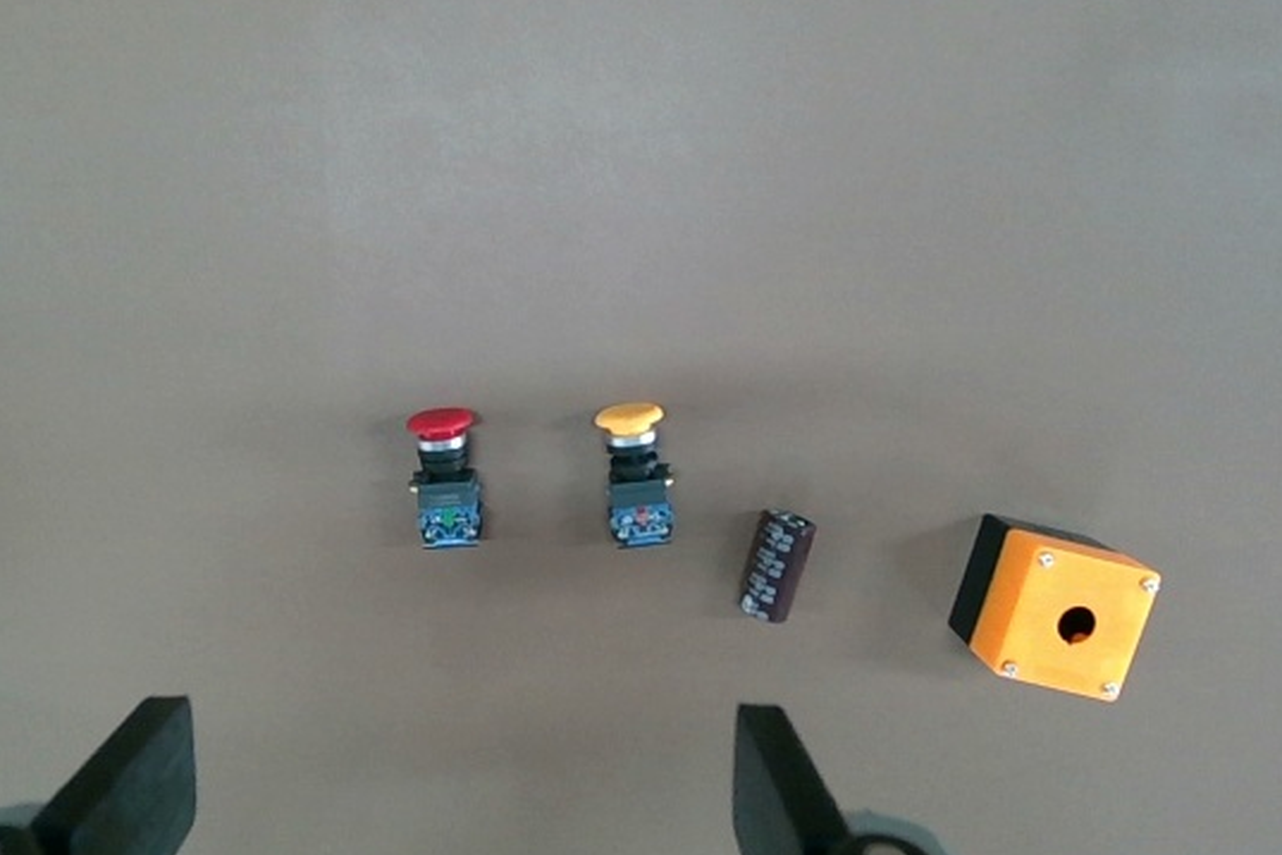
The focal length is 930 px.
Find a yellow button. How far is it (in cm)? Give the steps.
Position in the image: (626, 421)
Edge pixels: (595, 419), (660, 419)
Apparent size = 660 − 595 = 65 px
Actual size ≈ 3.7 cm
Distance = focal length × actual size ÷ apparent size = 930 × 3.7 ÷ 65 = 52.9 cm
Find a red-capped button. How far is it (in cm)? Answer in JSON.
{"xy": [440, 423], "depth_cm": 52.9}
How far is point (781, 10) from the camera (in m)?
0.512
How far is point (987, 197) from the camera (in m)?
0.526
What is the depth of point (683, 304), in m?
0.541
